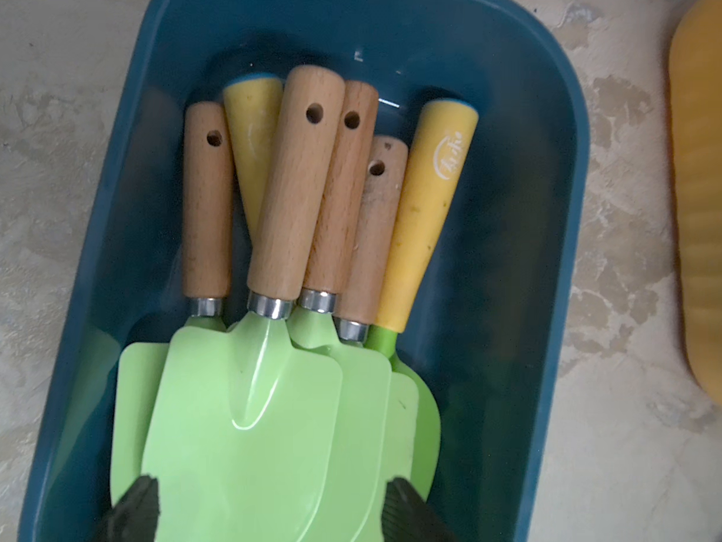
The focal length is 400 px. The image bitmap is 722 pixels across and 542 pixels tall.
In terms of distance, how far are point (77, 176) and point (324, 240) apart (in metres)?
0.119

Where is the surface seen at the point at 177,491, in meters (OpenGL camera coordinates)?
(-0.071, -0.080, -0.140)

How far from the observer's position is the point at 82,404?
0.115 m

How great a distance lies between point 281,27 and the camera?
0.167 meters

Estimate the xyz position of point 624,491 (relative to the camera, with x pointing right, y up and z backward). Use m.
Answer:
(0.134, -0.109, -0.242)

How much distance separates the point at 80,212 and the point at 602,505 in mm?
298

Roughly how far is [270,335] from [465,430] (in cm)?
9.3

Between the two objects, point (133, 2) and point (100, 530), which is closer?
point (100, 530)

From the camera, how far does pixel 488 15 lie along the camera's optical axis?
155 millimetres

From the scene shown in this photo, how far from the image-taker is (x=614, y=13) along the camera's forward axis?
0.256 m

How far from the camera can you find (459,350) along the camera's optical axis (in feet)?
0.649

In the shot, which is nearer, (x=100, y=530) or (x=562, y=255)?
(x=100, y=530)

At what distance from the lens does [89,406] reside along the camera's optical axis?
122mm

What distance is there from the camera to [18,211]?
152mm

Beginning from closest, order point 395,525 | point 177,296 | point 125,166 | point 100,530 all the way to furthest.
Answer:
point 100,530 → point 395,525 → point 125,166 → point 177,296

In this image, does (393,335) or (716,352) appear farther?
(716,352)

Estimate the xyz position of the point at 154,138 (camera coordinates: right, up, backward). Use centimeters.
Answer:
(-7.6, 4.6, -13.3)

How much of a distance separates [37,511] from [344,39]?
19.6cm

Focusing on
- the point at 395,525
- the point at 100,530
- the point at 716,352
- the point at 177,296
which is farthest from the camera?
the point at 716,352

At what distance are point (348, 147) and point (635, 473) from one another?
22.4 centimetres

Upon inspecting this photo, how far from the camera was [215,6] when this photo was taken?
14.2 centimetres

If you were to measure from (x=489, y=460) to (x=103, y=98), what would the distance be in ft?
0.726

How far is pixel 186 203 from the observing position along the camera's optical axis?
0.518ft
